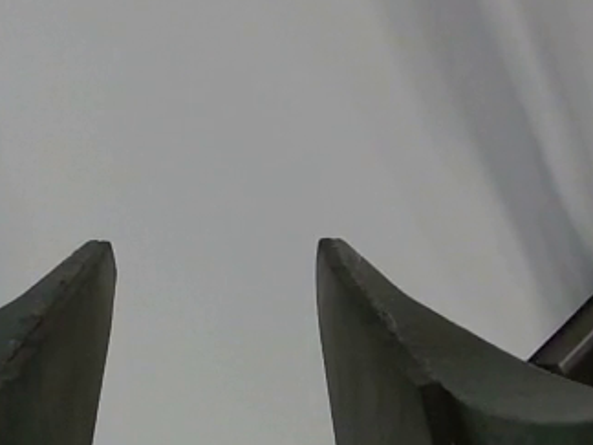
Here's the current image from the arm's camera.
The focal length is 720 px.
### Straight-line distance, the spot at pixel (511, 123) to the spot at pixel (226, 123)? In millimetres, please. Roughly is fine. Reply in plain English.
The distance of the spot at pixel (511, 123) from the spot at pixel (226, 123) is about 249 mm.

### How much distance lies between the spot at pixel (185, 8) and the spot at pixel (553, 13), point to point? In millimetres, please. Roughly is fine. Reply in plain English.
The spot at pixel (185, 8) and the spot at pixel (553, 13) sit about 339 mm from each other.

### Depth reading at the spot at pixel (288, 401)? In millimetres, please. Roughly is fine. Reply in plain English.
The spot at pixel (288, 401) has a depth from the camera of 435 mm.

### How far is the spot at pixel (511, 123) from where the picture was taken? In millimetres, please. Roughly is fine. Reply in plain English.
The range from the camera to the spot at pixel (511, 123) is 565 mm.

